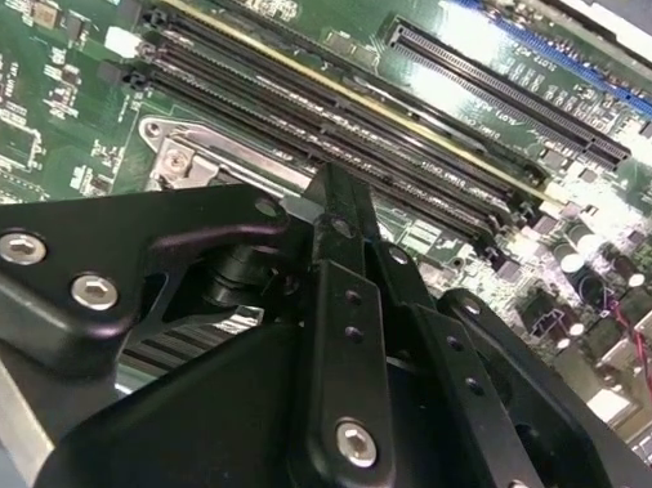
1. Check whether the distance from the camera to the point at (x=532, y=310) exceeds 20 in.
No.
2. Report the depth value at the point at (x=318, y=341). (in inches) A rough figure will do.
3 in.
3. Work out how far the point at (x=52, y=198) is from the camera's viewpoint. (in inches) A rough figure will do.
8 in.
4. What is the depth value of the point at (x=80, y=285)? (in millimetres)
70 mm.
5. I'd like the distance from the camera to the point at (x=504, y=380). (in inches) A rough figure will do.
4 in.
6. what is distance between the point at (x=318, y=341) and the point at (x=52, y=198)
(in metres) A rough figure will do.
0.16 m.
